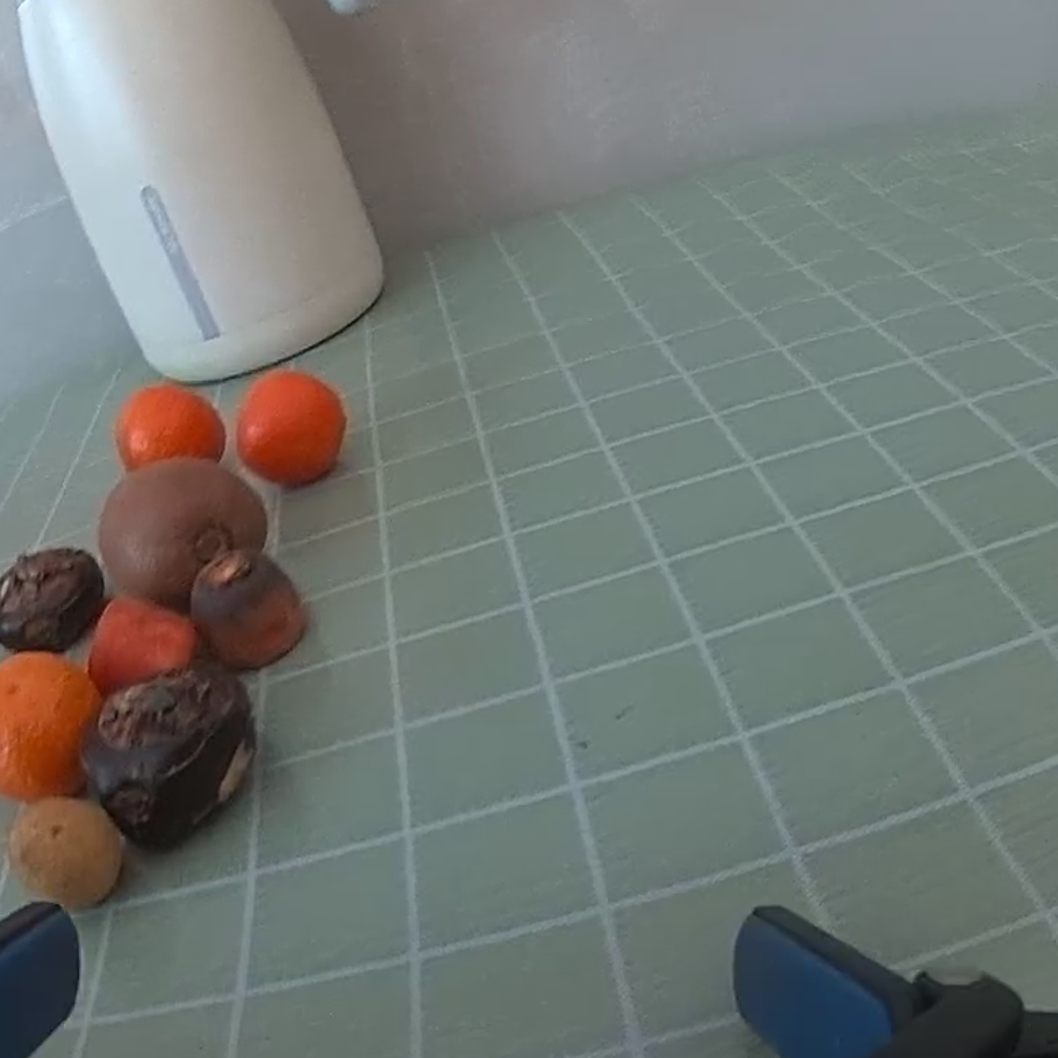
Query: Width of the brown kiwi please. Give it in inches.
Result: 2.0 inches
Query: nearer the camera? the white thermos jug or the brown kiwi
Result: the brown kiwi
